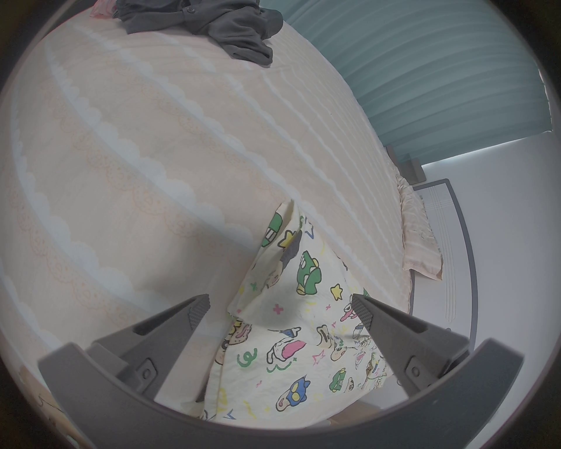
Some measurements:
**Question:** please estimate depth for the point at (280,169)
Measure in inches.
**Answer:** 6.6 inches.

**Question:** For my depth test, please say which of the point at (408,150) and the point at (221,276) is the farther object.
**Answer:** The point at (408,150).

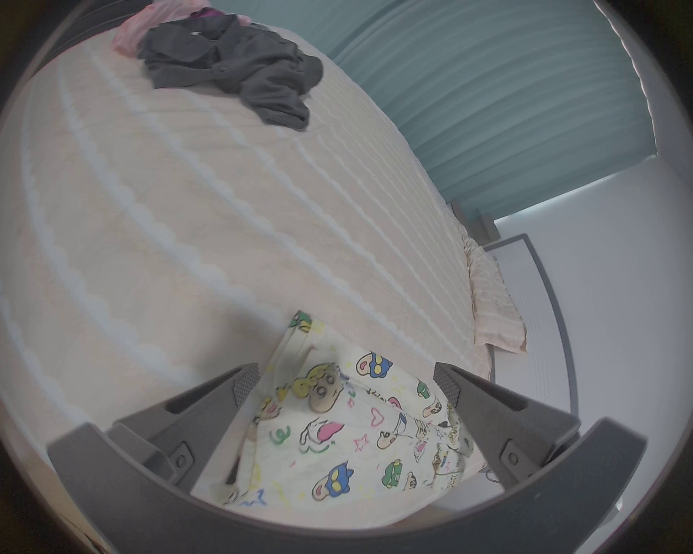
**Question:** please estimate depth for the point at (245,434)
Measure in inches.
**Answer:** 4.3 inches.

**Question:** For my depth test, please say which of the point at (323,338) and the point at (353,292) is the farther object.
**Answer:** The point at (353,292).

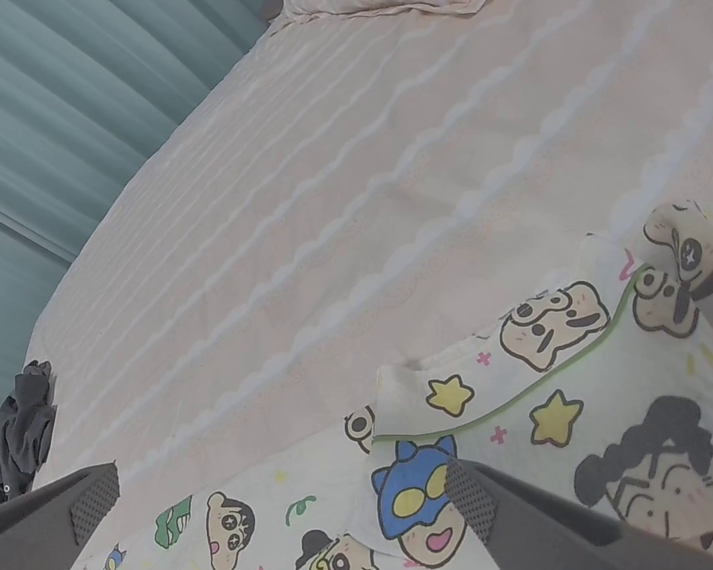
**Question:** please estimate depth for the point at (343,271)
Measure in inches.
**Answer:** 9.9 inches.

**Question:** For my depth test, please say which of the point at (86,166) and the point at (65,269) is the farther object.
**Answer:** The point at (65,269).

